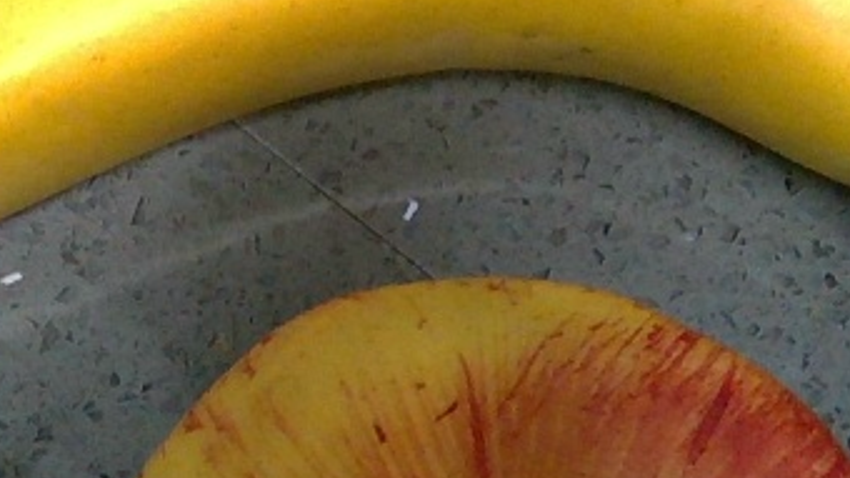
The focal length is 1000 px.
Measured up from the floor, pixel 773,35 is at 2.9 centimeters.
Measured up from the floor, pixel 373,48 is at 2.2 centimeters.
